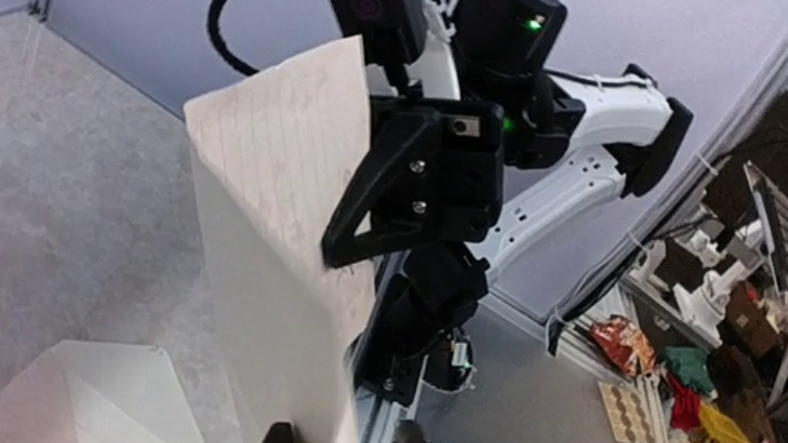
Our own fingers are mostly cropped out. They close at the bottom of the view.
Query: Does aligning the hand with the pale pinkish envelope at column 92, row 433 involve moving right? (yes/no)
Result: no
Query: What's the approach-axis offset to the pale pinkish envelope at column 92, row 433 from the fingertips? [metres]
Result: 0.162
